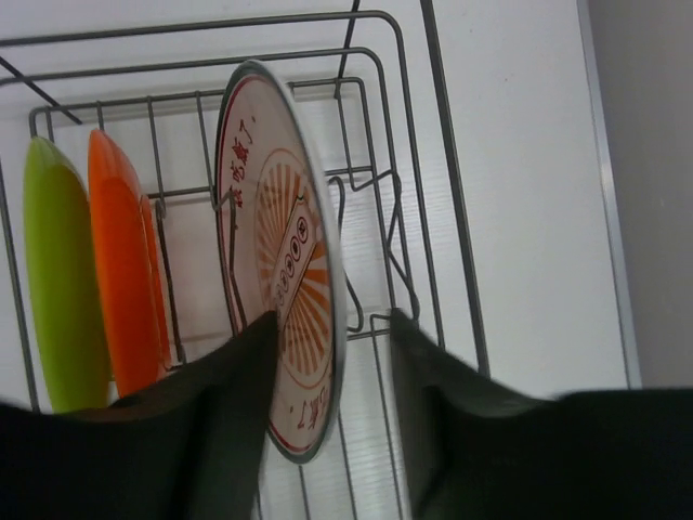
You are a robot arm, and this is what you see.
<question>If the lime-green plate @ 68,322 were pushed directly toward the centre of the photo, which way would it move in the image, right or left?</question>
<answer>right</answer>
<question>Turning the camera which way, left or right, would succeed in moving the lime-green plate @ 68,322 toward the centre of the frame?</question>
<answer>left</answer>
